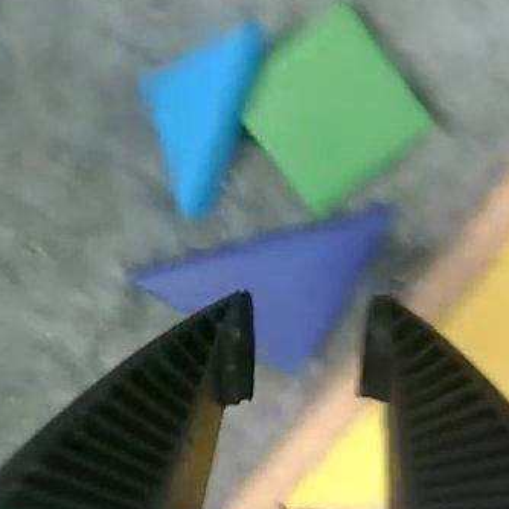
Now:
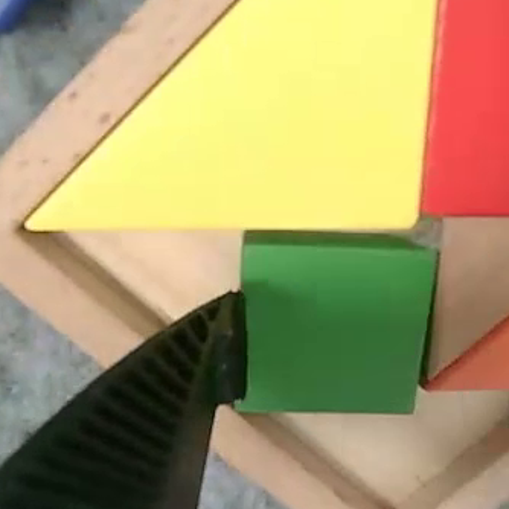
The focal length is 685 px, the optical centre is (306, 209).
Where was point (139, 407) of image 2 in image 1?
on the gripper
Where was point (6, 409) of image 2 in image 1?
out of view
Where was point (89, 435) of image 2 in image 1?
on the gripper
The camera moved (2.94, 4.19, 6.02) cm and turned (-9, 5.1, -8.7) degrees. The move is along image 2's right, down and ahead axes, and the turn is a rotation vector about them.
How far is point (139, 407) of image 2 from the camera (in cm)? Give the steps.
Match in image 1: it moves with the camera, so can't triangulate
Depth ≈ 9.7 cm
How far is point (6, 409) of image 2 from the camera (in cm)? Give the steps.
Match in image 1: out of view, so can't triangulate
Depth ≈ 14.6 cm
